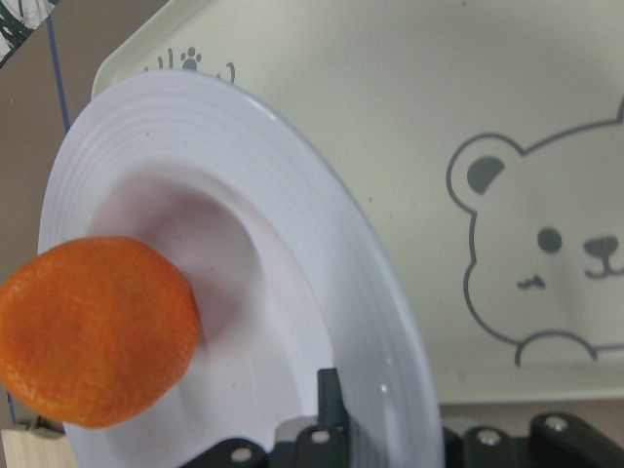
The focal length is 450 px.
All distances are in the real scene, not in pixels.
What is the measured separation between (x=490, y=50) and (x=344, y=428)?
0.546 feet

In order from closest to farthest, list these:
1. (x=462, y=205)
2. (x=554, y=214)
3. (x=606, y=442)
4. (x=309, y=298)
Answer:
1. (x=606, y=442)
2. (x=309, y=298)
3. (x=554, y=214)
4. (x=462, y=205)

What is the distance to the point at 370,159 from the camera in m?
0.233

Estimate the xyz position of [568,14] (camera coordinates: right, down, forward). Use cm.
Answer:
(10.1, -8.7, 17.9)

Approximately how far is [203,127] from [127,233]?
75mm

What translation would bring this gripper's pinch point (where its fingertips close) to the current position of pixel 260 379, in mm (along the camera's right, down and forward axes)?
(-33, -1, 17)

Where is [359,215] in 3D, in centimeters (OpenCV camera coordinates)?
(1.1, -0.5, 11.3)

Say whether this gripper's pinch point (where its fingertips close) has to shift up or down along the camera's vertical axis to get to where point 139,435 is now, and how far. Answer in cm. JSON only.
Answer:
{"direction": "down", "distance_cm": 3.5}

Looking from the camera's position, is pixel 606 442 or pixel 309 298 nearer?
pixel 606 442

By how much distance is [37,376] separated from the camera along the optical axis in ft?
0.448

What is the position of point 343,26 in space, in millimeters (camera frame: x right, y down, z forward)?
(15, -109, 237)

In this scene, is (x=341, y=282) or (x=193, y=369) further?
(x=193, y=369)

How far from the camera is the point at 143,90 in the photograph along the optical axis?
14.8 centimetres

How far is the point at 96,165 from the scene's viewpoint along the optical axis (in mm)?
174

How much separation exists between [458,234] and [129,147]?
0.144 m

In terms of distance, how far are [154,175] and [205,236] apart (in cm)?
2.9

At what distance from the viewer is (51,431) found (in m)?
0.466

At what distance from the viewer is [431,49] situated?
0.212 meters

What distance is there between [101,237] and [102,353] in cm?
5.0

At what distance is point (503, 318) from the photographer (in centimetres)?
20.0

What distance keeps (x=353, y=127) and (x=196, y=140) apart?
0.382 ft

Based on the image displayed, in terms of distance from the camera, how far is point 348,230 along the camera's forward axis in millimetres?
116

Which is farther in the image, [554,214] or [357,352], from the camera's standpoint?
[554,214]

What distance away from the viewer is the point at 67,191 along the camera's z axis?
0.191 m

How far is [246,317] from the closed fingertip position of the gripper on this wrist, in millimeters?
48

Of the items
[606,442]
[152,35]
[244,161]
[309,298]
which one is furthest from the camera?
[152,35]

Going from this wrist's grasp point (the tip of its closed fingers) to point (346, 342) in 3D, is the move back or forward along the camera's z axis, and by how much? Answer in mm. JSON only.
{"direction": "back", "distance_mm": 37}
